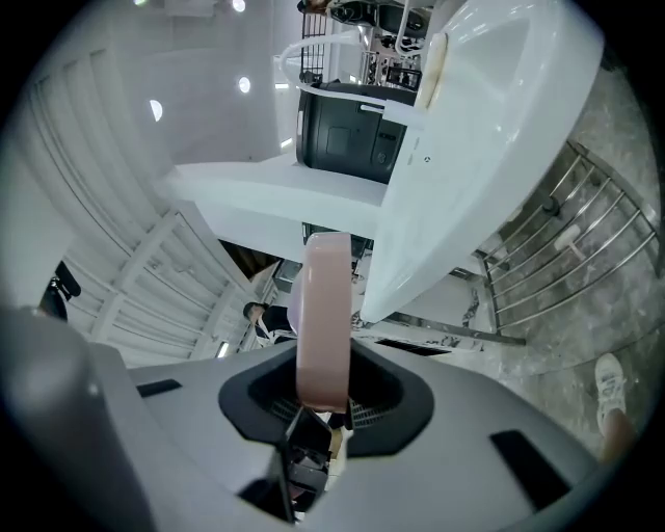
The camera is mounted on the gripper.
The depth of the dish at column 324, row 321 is 8.1 centimeters.
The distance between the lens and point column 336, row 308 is 8.2 centimeters.
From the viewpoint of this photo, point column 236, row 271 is 271.4 centimeters away.
